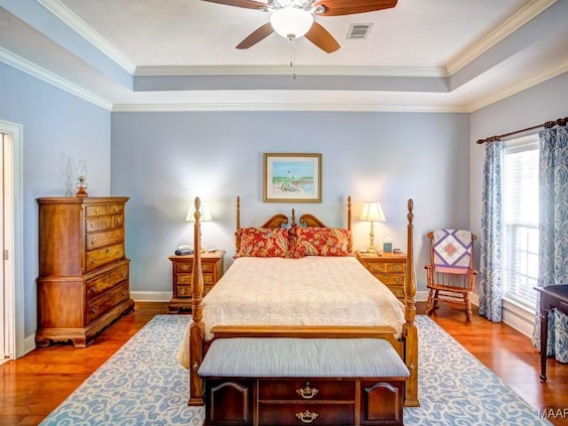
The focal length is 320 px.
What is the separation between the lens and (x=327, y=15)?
2249 millimetres

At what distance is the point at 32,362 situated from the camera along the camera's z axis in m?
3.12

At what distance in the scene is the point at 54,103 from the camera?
369 cm

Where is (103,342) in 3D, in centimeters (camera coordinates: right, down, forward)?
(-200, 144, 355)

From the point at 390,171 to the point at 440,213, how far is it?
0.99 m

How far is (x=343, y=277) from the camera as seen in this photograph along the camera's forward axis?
3256mm

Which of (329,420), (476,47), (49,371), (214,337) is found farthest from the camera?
(476,47)

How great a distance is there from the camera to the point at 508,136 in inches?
159

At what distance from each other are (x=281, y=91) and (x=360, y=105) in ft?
4.21

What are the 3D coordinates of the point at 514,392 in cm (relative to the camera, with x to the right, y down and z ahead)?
(188, 146, 266)

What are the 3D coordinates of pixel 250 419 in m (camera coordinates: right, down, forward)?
(-0.22, 1.35, 2.11)

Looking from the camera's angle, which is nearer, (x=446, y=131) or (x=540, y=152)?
(x=540, y=152)

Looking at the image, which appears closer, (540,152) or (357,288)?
(357,288)

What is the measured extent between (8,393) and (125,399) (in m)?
0.99

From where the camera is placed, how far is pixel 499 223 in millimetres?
4165

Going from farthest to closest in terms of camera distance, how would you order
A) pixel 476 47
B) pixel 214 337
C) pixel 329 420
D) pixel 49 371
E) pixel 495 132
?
pixel 495 132 > pixel 476 47 > pixel 49 371 > pixel 214 337 > pixel 329 420

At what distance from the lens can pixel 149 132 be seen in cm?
482

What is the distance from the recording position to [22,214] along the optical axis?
128 inches

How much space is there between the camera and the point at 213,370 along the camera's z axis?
6.77 feet

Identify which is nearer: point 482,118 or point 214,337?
point 214,337

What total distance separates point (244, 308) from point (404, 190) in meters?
3.34

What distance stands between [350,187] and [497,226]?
1.94 metres

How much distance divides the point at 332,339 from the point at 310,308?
284 millimetres
